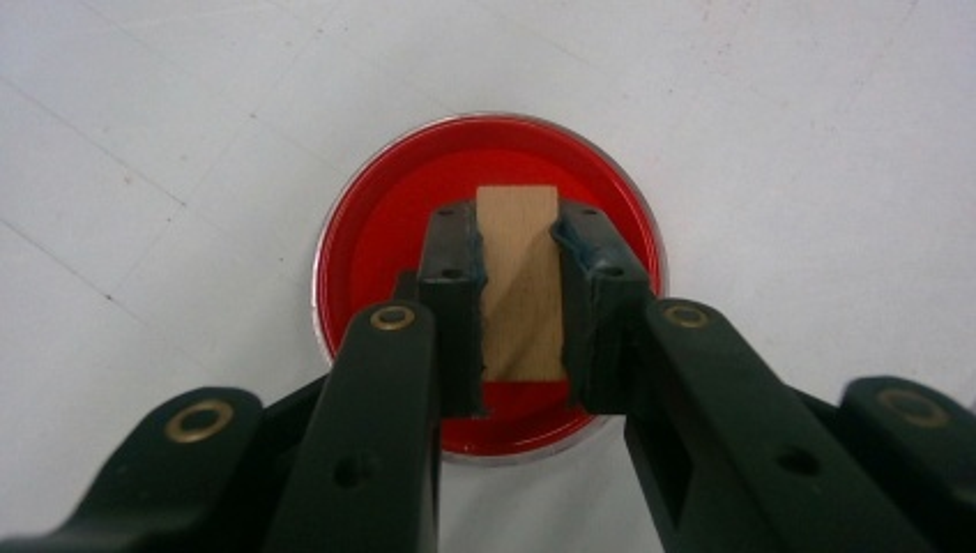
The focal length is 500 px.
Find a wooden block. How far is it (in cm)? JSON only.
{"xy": [516, 208], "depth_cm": 9.8}
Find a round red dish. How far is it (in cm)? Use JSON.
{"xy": [473, 150], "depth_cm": 11.8}
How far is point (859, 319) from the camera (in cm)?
12.0
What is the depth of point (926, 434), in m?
0.06
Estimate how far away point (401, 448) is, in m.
0.05
